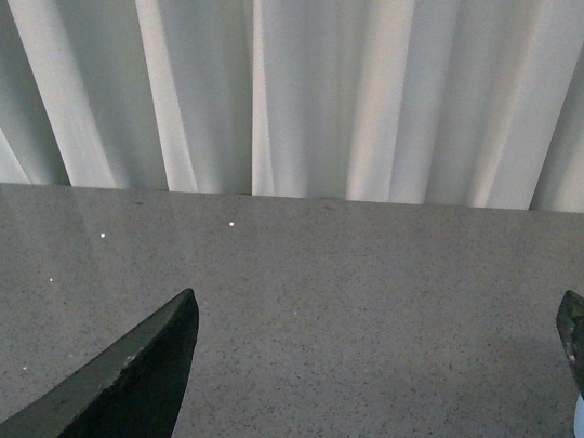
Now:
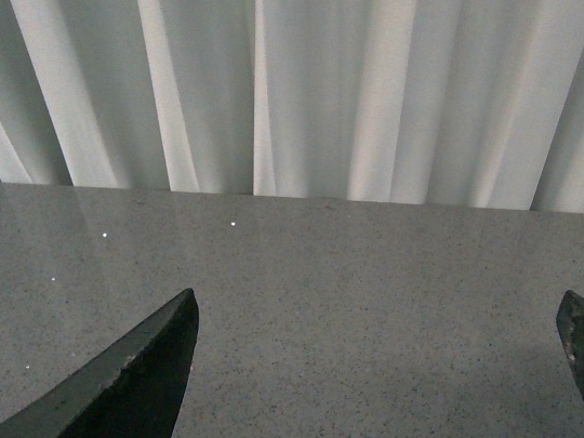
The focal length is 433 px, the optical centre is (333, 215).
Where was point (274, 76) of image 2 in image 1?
[272, 76]
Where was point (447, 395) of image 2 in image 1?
[445, 395]
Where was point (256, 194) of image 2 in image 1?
[255, 194]
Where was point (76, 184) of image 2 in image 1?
[74, 184]
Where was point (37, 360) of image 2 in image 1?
[34, 362]
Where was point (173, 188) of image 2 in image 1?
[171, 189]
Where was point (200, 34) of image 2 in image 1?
[198, 34]
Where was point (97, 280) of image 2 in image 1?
[95, 281]
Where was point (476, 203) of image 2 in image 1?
[475, 203]
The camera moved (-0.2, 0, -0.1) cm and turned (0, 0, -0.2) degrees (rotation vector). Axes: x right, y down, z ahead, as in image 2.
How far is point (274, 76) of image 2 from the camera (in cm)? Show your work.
Same point in image 1: (272, 76)
Lens distortion: small
Without the rotation = (272, 76) rotated by (0, 0, 0.2) degrees = (272, 76)
Parallax in x = 272 - 274 = -2 px, too small to triangulate
Depth ≈ 55.7 cm
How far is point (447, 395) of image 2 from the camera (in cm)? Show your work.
Same point in image 1: (445, 395)
Lens distortion: small
Without the rotation = (445, 395) rotated by (0, 0, 0.2) degrees = (444, 395)
Parallax in x = 444 - 447 = -3 px, too small to triangulate
Depth ≈ 37.9 cm
